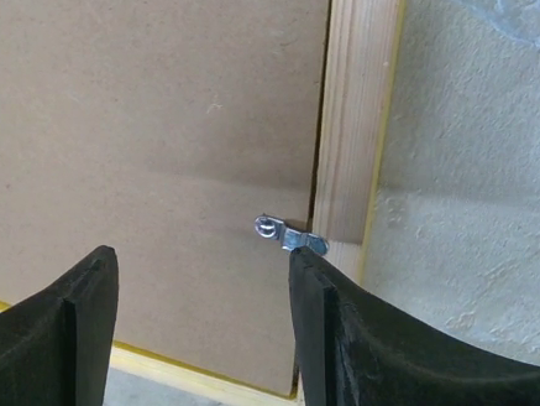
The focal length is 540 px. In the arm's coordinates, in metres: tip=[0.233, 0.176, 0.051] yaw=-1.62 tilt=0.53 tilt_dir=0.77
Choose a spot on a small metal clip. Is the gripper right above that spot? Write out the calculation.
Small metal clip: at (270, 227)
Where the gripper would land: (238, 208)
Gap right in the image ≈ 0.011 m
Gap up in the image ≈ -0.003 m
Image right, in the arm's axes = (cos(yaw), sin(yaw)) = (cos(-1.62), sin(-1.62)) = (-0.049, -0.999)
Image up, in the arm's axes = (-sin(yaw), cos(yaw)) = (0.999, -0.049)
Move = gap right × image right + gap up × image up = 0.011 × (-0.049, -0.999) + (-0.003) × (0.999, -0.049) = (-0.004, -0.011) m
Goal = tip + move = (0.233, 0.176) + (-0.004, -0.011) = (0.229, 0.165) m
Length of the move = √((-0.004)² + (-0.011)²) = 0.012 m
Lined up (within 0.02 m)? 0.012 < 0.02, so yes
